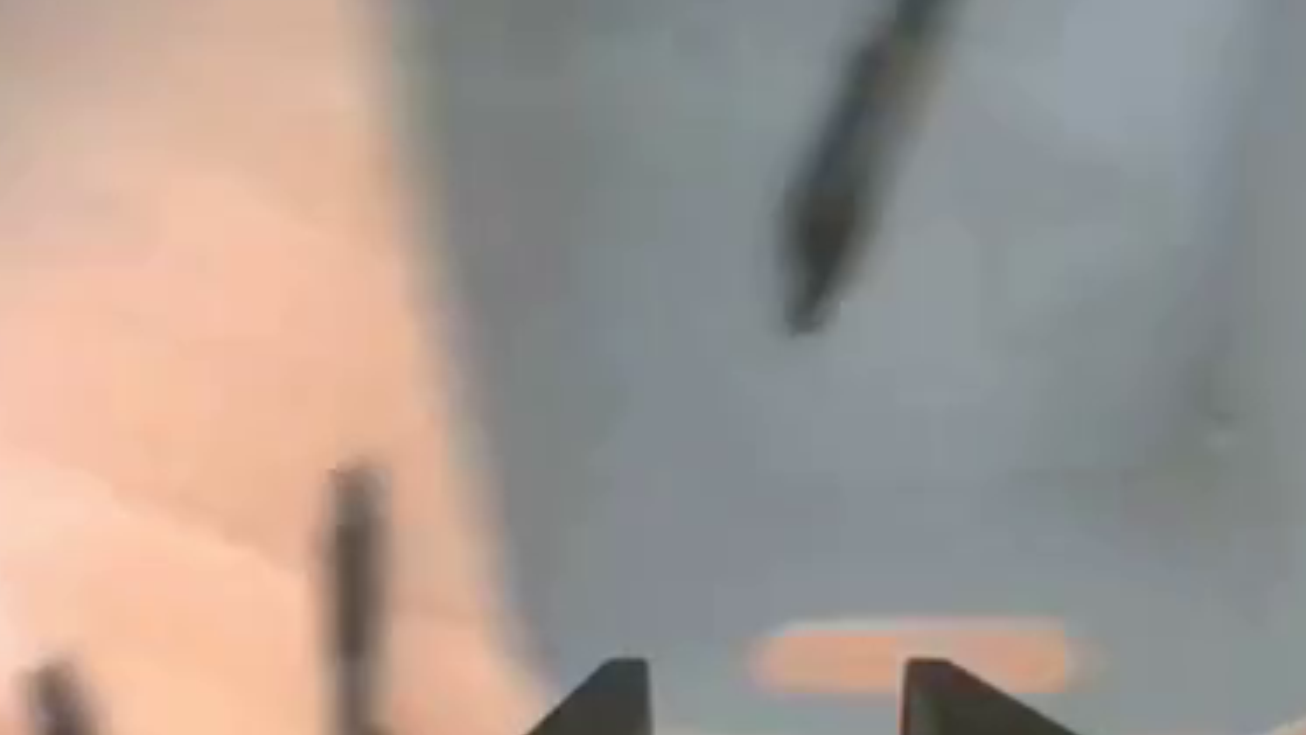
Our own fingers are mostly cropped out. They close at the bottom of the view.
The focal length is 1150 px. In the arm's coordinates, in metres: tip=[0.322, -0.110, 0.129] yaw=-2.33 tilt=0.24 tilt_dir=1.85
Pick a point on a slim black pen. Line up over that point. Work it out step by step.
Slim black pen: at (866, 120)
Going straight down, the gripper lands at: (814, 249)
Offset right in the picture ≈ 0.008 m
Offset up in the picture ≈ 0.025 m
Picture right, in the arm's axes = (cos(yaw), sin(yaw)) = (cos(-2.33), sin(-2.33)) = (-0.688, -0.725)
Picture up, in the arm's axes = (-sin(yaw), cos(yaw)) = (0.725, -0.688)
Move = offset right · picture right + offset up · picture up = 0.008 · (-0.688, -0.725) + 0.025 · (0.725, -0.688) = (0.013, -0.023) m
Target = tip + move = (0.322, -0.110) + (0.013, -0.023) = (0.335, -0.133) m
Distance to move = √(0.013² + (-0.023)²) = 0.026 m
Lined up already (within 0.02 m)? 0.026 ≥ 0.02, so no
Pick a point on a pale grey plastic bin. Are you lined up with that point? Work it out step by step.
Pale grey plastic bin: at (1094, 330)
Going straight down, the gripper lands at: (814, 249)
Offset right in the picture ≈ 0.058 m
Offset up in the picture ≈ -0.014 m
Picture right, in the arm's axes = (cos(yaw), sin(yaw)) = (cos(-2.33), sin(-2.33)) = (-0.688, -0.725)
Picture up, in the arm's axes = (-sin(yaw), cos(yaw)) = (0.725, -0.688)
Move = offset right · picture right + offset up · picture up = 0.058 · (-0.688, -0.725) + (-0.014) · (0.725, -0.688) = (-0.050, -0.032) m
Target = tip + move = (0.322, -0.110) + (-0.050, -0.032) = (0.272, -0.142) m
Distance to move = √((-0.050)² + (-0.032)²) = 0.059 m
Lined up (within 0.02 m)? 0.059 ≥ 0.02, so no
